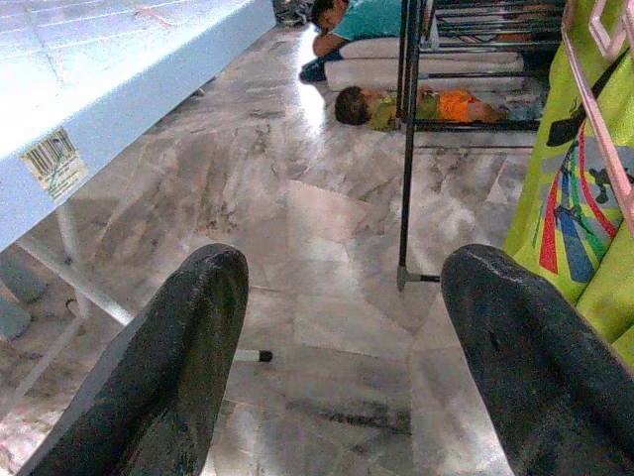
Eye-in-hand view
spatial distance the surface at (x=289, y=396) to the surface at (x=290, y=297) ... 10 in.
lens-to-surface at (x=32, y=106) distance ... 10 in.
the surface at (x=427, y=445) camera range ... 30 in.
